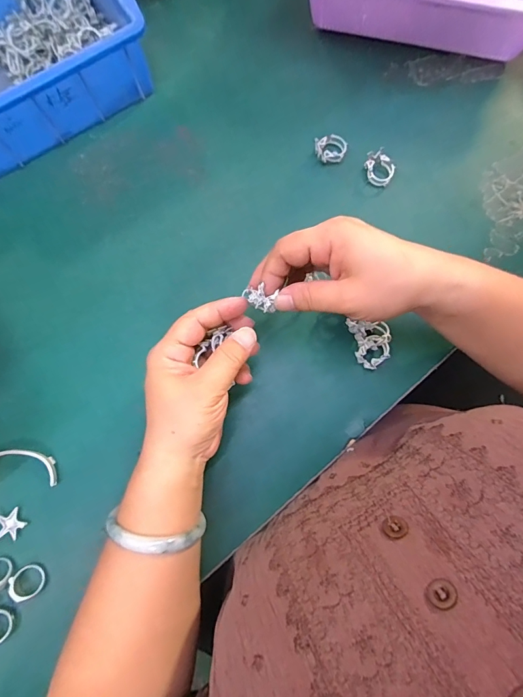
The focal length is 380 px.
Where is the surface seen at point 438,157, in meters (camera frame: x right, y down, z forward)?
(0.177, -0.191, 0.383)

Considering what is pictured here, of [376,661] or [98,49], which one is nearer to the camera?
[376,661]

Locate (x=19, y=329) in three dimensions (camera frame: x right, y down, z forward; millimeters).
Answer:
(-222, -17, 350)

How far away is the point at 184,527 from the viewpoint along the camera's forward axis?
261 mm

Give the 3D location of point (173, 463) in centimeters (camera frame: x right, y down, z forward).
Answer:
(-5.8, 7.6, 25.1)

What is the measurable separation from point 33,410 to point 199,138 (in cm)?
30.7

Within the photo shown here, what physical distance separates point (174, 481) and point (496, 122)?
0.45m

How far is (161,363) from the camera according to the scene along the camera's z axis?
0.26 meters

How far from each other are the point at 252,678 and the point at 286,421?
17.7cm

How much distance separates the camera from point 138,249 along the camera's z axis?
369mm

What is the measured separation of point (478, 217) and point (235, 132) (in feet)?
0.83

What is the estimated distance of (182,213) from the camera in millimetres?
375

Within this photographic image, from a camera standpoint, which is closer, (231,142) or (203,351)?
(203,351)

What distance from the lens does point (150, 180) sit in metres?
0.39

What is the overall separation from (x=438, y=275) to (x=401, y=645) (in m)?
0.20

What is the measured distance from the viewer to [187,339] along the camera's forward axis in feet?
0.87

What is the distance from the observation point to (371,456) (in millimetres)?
296

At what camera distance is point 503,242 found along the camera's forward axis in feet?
1.18

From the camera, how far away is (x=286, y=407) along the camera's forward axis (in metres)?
0.33

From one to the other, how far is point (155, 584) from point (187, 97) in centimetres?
44.5

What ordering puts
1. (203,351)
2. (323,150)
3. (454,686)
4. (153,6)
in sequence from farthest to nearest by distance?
1. (153,6)
2. (323,150)
3. (203,351)
4. (454,686)

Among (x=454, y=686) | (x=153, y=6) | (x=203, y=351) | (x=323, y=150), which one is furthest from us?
(x=153, y=6)
